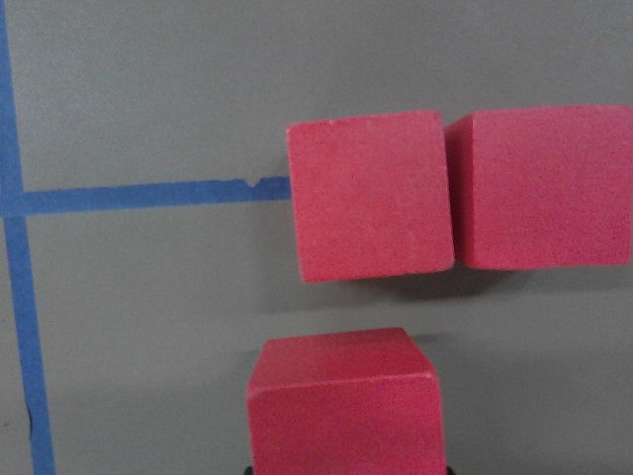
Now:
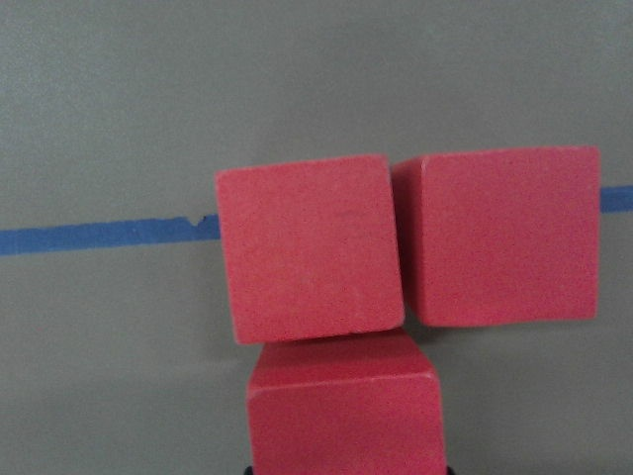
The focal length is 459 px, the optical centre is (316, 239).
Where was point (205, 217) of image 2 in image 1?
[262, 179]
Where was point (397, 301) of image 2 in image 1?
[447, 244]
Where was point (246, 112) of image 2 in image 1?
[302, 82]
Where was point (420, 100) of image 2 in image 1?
[462, 73]
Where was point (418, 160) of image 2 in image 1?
[469, 117]
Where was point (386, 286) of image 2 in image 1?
[437, 230]
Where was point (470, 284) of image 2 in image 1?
[514, 230]
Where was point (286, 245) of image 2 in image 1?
[348, 192]
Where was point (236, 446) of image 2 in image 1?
hidden
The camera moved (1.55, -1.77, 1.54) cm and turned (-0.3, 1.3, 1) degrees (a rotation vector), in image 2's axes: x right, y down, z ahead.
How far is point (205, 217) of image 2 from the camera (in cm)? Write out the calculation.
Same point in image 1: (262, 179)
Lens distortion: small
Corrected for the turn = (262, 179) rotated by (0.3, -1.3, -1) degrees = (250, 177)
Parallax in x = 250 - 205 = 45 px
Pixels from centre = 250 - 316 = -66 px
Depth = (focal length * move right - pixels from centre * move ahead) / parallax = (459 * 1.55 - (-66) * 1.54) / 45 = (711.45 - (-101.64)) / 45 = 813.09 / 45 = 18.1 cm
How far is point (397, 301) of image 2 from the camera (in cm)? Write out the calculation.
Same point in image 1: (447, 244)
Lens distortion: small
Corrected for the turn = (447, 244) rotated by (0.3, -1.3, -1) degrees = (436, 239)
Parallax in y = 239 - 301 = -62 px
Pixels from centre = 239 - 239 = 0 px
Depth = (focal length * move down - pixels from centre * move ahead) / parallax = (459 * (-1.77) - 0 * 1.54) / (-62) = (-812.43 - 0) / (-62) = -812.43 / (-62) = 13.1 cm
